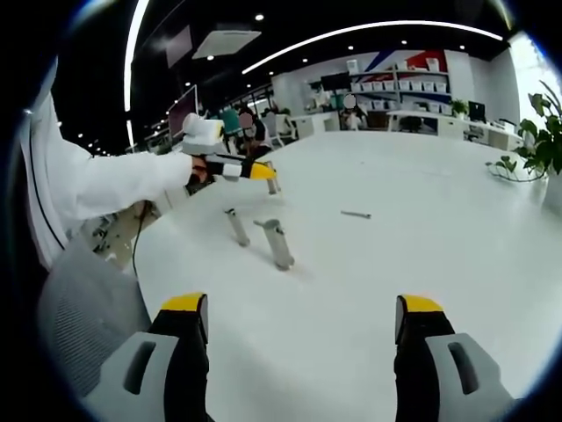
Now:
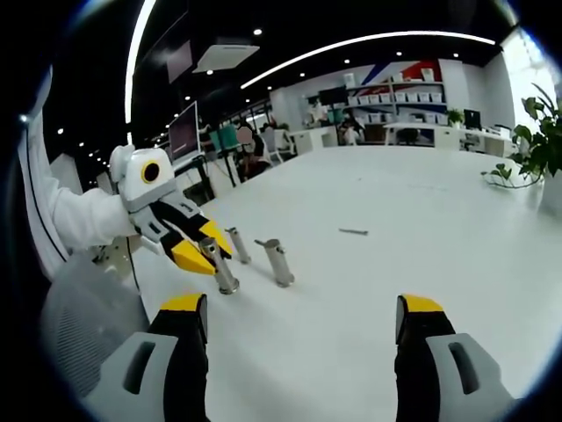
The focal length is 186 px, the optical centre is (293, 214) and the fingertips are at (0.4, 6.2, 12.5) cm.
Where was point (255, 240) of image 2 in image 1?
[254, 221]
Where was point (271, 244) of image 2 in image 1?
[271, 225]
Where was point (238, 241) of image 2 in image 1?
[237, 222]
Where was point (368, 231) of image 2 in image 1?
[371, 214]
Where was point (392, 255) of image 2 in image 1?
[394, 240]
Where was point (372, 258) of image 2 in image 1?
[374, 242]
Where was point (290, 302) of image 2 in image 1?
[289, 287]
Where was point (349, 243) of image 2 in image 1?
[351, 226]
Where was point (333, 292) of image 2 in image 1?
[334, 276]
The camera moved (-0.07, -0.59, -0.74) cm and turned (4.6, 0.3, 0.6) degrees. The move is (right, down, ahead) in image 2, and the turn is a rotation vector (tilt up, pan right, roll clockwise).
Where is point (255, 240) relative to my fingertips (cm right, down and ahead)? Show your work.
Match in image 1: (254, 221)
Lens distortion: small
Without the rotation = (254, 221) rotated by (-4.6, -0.3, -0.6) degrees = (253, 236)
Disparity in y = 236 − 240 = -4 px, too small to triangulate
Depth by eye ≈ 32.8 cm
Right of the camera = (x − centre x) × depth / focal length = (255 − 293) × 32.8 / 186 = -6.7 cm
Down from the camera = (y − centre y) × depth / focal length = (240 − 214) × 32.8 / 186 = 4.6 cm
Offset = (right, down, depth) − fingertips = (-6.7, 4.6, 32.8) − (0.4, 6.2, 12.5) = (-7.1, -1.6, 20.3) cm
Would the fingertips close on that exact spot? no
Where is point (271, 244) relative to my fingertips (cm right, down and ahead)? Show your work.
Match in image 1: (271, 225)
Lens distortion: small
Without the rotation = (271, 225) rotated by (-4.6, -0.3, -0.6) degrees = (270, 240)
Disparity in y = 240 − 244 = -4 px, too small to triangulate
Depth by eye ≈ 20.9 cm
Right of the camera = (x − centre x) × depth / focal length = (271 − 293) × 20.9 / 186 = -2.5 cm
Down from the camera = (y − centre y) × depth / focal length = (244 − 214) × 20.9 / 186 = 3.4 cm
Offset = (right, down, depth) − fingertips = (-2.5, 3.4, 20.9) − (0.4, 6.2, 12.5) = (-2.9, -2.8, 8.4) cm
Would the fingertips close on that exact spot? no
